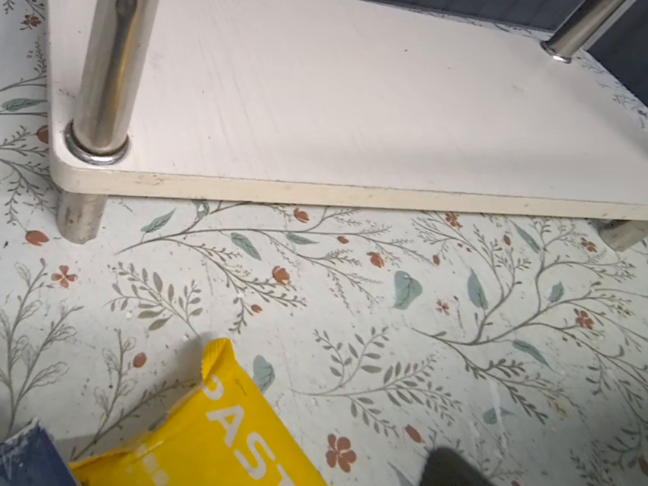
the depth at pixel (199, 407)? 21.3 cm
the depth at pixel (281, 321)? 29.2 cm
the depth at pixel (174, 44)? 27.7 cm
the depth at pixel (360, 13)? 41.6 cm
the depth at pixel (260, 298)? 29.3 cm
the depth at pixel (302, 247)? 33.2 cm
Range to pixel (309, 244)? 33.8 cm
